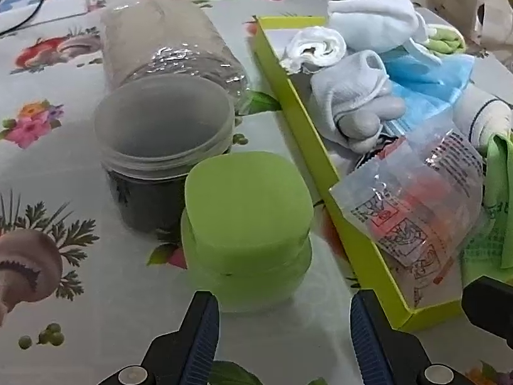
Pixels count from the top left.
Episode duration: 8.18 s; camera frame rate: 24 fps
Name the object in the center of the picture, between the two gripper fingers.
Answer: A green jar with a lid
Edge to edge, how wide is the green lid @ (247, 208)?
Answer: In reality, the green lid @ (247, 208) is 4.2 cm wide.
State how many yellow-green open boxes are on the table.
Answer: One
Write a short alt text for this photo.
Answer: Gripper approaching containers on a patterned tablecloth
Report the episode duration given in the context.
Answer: The episode duration is 8.18 s.
